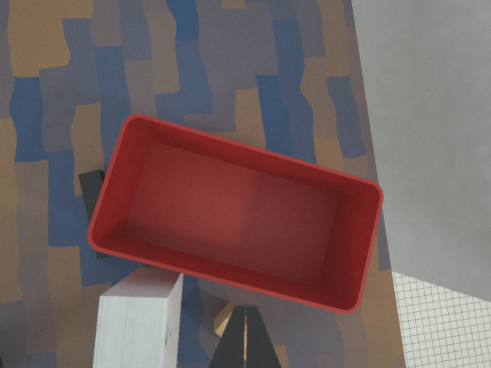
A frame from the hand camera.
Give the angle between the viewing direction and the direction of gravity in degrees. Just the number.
8

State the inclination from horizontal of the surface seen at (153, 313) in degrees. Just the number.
0

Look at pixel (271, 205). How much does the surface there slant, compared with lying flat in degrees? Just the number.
0

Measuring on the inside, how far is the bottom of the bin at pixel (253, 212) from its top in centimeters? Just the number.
10.8

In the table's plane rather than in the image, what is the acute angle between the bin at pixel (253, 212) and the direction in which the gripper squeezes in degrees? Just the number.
14

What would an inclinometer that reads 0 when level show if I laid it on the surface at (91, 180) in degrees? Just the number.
0

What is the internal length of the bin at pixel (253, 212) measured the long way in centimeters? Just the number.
25.3

